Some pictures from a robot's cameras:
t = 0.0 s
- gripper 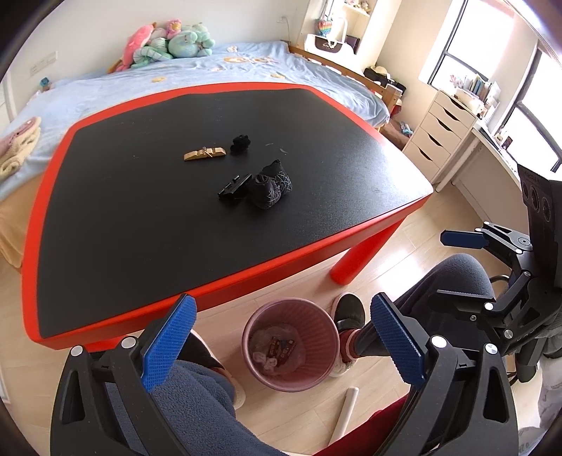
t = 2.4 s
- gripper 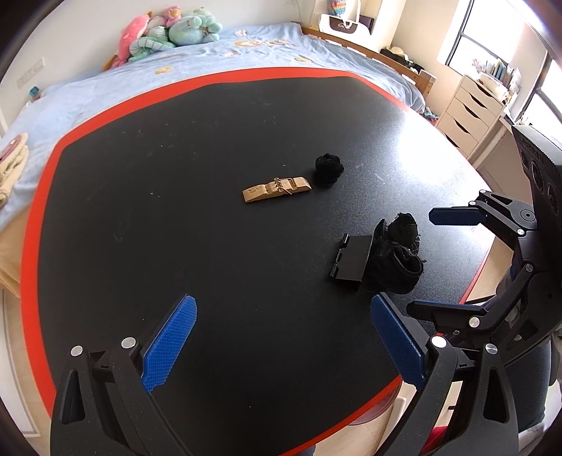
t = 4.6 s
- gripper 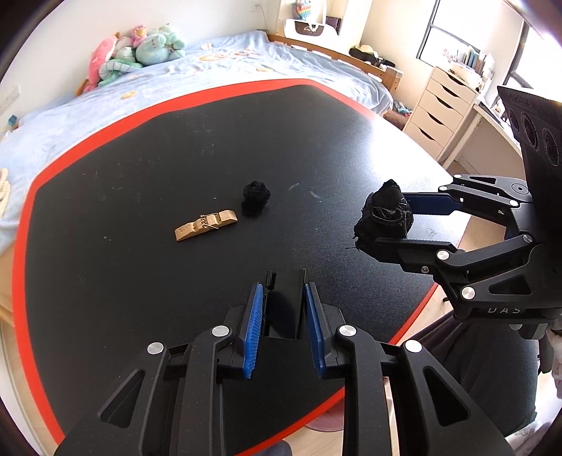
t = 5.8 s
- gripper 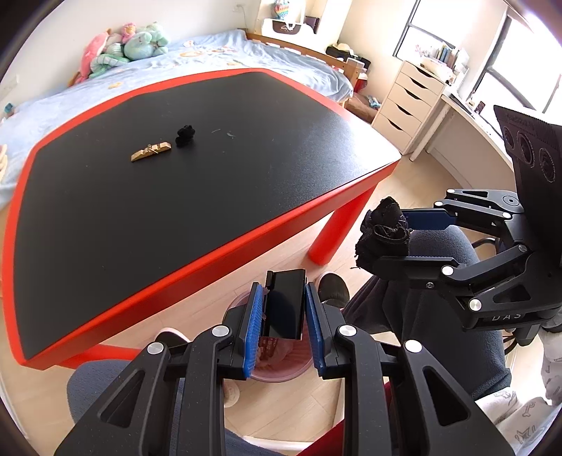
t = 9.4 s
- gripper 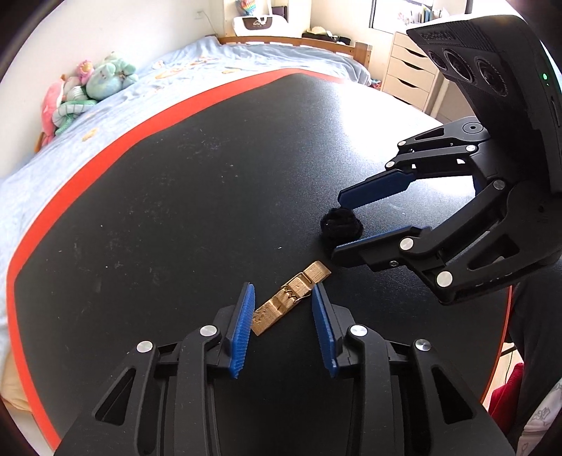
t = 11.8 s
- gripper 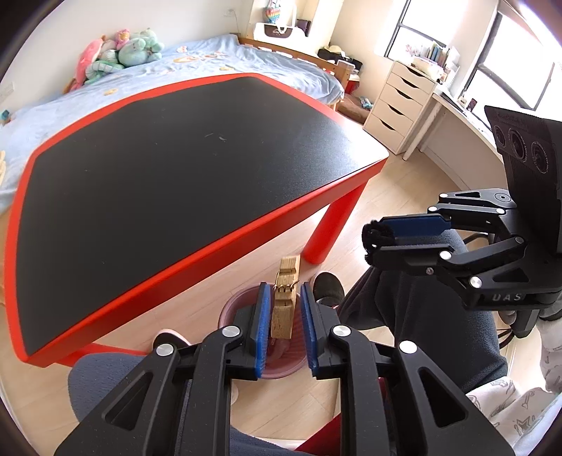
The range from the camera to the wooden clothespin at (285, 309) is 11.8 cm.
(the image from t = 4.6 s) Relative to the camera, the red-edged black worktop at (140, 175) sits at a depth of 21.6 cm.
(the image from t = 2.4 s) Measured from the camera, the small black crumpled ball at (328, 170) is 18.8 cm away.
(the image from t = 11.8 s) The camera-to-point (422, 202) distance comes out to 116.2 cm.
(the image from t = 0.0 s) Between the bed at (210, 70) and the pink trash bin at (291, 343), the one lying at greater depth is the bed.
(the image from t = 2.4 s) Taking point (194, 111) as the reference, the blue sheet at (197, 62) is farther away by 28.8 cm.
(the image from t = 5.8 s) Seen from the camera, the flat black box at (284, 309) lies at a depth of 11.5 cm.
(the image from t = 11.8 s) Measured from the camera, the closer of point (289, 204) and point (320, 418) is point (289, 204).
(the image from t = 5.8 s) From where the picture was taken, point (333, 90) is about 77.7 cm away.
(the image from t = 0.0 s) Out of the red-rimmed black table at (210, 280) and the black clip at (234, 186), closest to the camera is the red-rimmed black table.
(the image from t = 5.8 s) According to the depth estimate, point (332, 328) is 8.0 cm from the camera.
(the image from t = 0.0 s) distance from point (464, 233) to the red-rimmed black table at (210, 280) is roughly 26.3 cm
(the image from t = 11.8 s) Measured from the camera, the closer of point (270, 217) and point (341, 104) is point (270, 217).
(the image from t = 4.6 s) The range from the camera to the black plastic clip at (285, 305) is 11.6 cm.
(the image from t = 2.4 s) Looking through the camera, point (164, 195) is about 16.9 cm away.
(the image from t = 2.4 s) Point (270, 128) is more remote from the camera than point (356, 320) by 9.3 cm.
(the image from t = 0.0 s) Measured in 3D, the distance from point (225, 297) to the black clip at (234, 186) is 12.1 cm.
